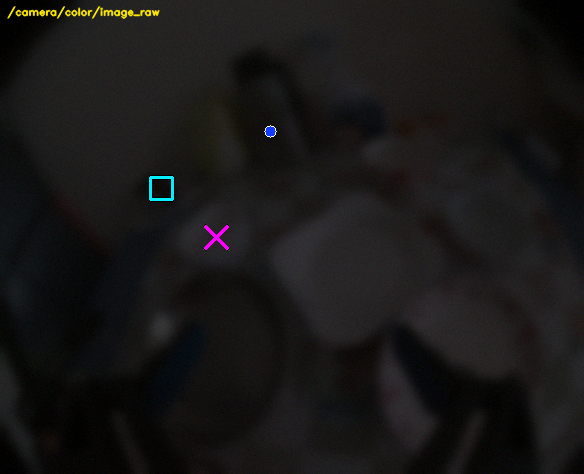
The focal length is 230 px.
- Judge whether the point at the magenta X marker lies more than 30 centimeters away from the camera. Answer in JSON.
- {"answer": true}
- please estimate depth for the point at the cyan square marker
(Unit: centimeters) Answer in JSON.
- {"answer_cm": 48.9}
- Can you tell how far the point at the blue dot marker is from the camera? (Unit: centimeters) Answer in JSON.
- {"answer_cm": 39.4}
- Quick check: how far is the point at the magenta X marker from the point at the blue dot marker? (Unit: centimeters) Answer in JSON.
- {"answer_cm": 23.4}
